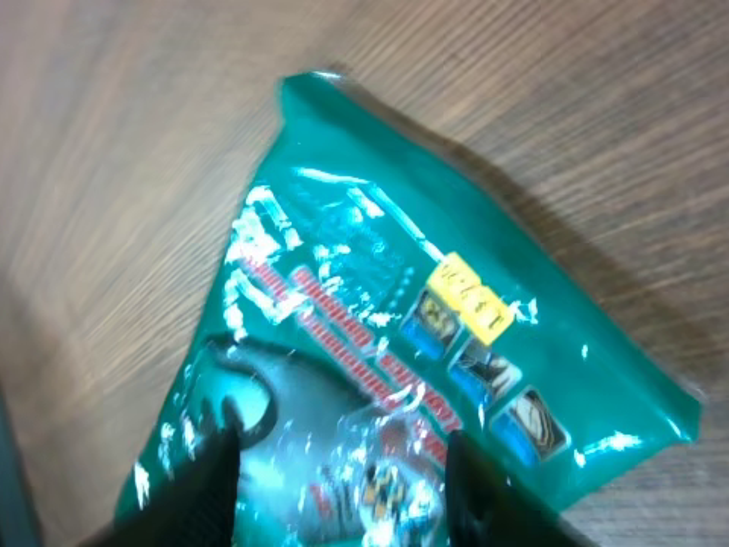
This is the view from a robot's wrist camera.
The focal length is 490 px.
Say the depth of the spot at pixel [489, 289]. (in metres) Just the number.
0.116

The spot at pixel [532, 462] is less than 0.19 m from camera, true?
yes

